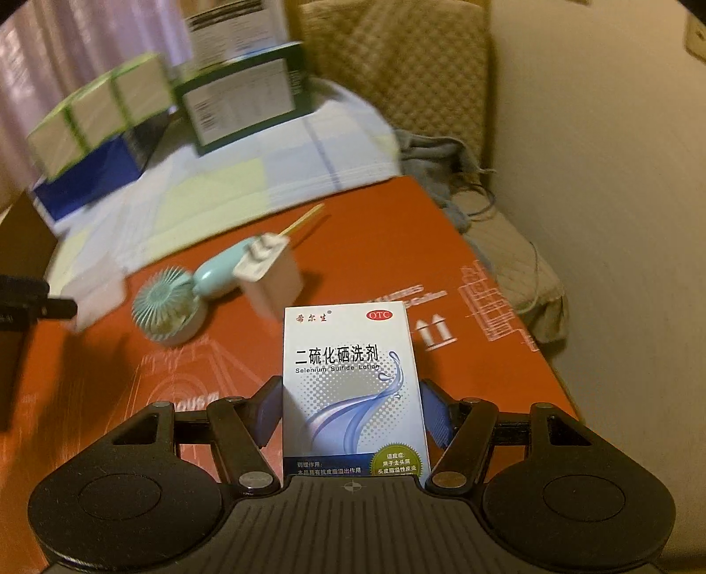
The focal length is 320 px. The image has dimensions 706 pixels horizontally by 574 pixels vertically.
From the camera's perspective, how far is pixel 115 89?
1.014 ft

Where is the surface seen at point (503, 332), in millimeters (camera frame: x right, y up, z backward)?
(110, -20, -223)

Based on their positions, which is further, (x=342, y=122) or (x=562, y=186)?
(x=562, y=186)

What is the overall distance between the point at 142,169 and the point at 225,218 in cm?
27.1

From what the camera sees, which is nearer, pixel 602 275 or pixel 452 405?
pixel 452 405

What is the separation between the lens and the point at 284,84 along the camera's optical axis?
0.407m

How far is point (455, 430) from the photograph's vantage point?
92mm

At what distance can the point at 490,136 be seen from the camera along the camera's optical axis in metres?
0.770

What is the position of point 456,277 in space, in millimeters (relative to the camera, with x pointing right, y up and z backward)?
(84, 22, -257)

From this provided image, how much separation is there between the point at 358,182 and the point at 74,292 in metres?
0.371

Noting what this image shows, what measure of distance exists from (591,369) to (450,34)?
873mm

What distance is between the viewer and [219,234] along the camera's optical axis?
320 millimetres

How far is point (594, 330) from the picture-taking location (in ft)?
2.114

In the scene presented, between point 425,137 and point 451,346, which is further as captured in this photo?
point 425,137

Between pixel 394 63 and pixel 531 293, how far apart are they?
0.562 meters

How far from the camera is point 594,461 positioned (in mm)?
53

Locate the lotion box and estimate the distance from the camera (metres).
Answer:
(353, 384), 0.132 metres

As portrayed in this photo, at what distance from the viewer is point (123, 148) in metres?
0.379

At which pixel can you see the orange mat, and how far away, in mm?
(397, 230), 295 mm
